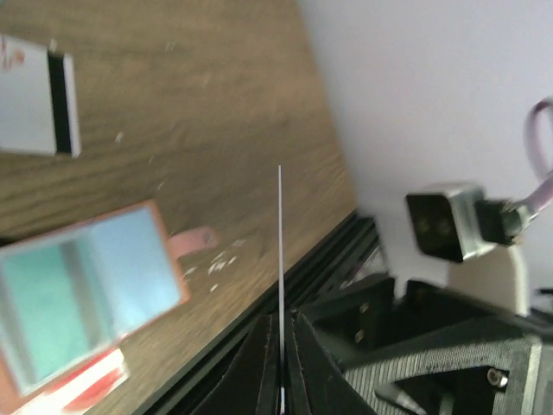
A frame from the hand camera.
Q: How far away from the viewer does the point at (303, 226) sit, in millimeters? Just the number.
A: 527
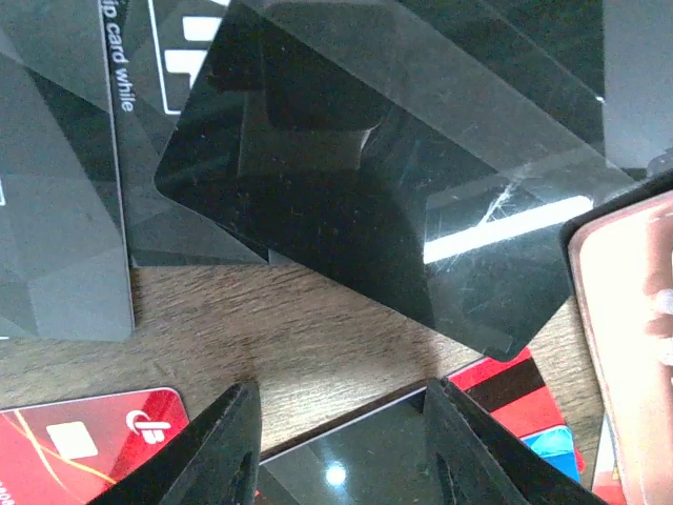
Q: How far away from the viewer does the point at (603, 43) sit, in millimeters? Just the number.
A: 70
